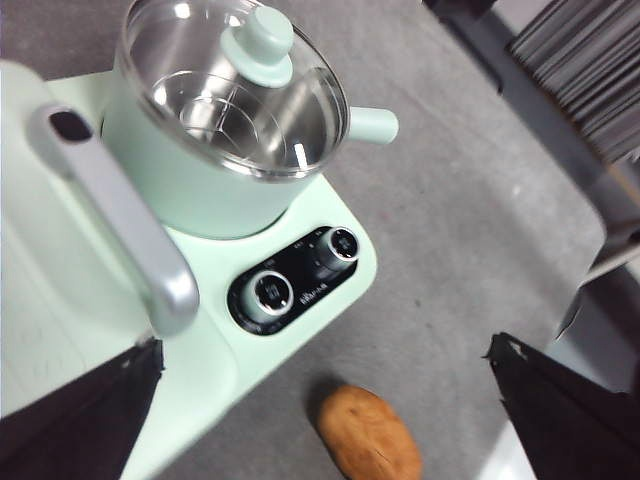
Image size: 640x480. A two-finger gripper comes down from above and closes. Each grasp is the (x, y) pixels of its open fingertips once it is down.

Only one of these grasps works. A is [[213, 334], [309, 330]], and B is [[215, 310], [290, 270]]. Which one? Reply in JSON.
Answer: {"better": "B", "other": "slips"}

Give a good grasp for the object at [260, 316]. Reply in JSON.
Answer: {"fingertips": [[229, 331], [292, 272]]}

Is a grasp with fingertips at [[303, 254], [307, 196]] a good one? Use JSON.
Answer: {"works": false, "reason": "misses"}

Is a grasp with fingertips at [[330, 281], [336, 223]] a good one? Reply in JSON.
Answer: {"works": true}

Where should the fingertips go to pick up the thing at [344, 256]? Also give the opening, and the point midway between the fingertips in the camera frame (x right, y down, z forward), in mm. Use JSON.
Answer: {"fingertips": [[314, 230], [355, 271]], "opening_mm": 50, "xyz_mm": [6, 9, 387]}

